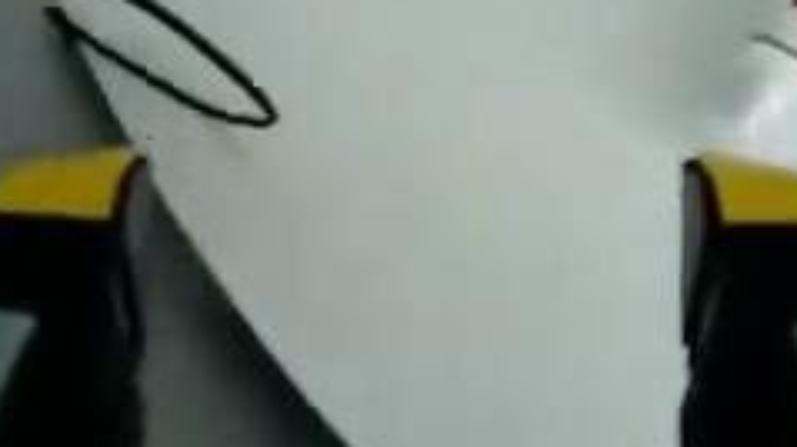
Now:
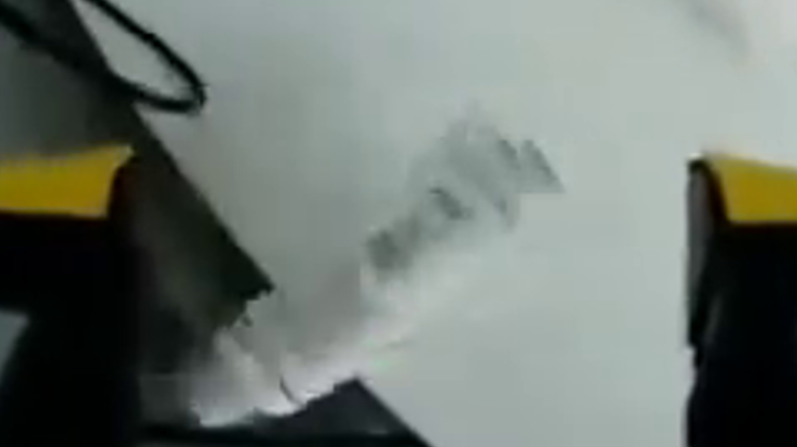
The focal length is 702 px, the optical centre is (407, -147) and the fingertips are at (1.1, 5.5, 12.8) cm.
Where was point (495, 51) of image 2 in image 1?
[503, 183]
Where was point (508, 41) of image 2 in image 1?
[516, 175]
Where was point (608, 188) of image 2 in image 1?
[597, 307]
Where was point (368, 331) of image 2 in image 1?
[363, 393]
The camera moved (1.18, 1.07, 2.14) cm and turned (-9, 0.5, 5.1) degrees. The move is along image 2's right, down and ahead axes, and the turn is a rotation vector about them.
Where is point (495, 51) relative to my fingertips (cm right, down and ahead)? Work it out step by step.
Same point in image 1: (503, 183)
Lens distortion: too large to triangulate
Estimated depth: about 21.6 cm
Right of the camera: about 2.8 cm
Down from the camera: about 6.3 cm
From the fingertips = (right, down, depth) - fingertips = (2.8, 6.3, 21.6) - (1.1, 5.5, 12.8) = (1.7, 0.8, 8.8) cm
Between the fingers? no
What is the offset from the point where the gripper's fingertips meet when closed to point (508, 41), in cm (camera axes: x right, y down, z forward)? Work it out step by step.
Same point in image 1: (516, 175)
Lens distortion: too large to triangulate
Estimated depth: about 21.8 cm
Right of the camera: about 3.2 cm
Down from the camera: about 6.0 cm
From the fingertips = (right, down, depth) - fingertips = (3.2, 6.0, 21.8) - (1.1, 5.5, 12.8) = (2.1, 0.5, 9.0) cm
Between the fingers? no
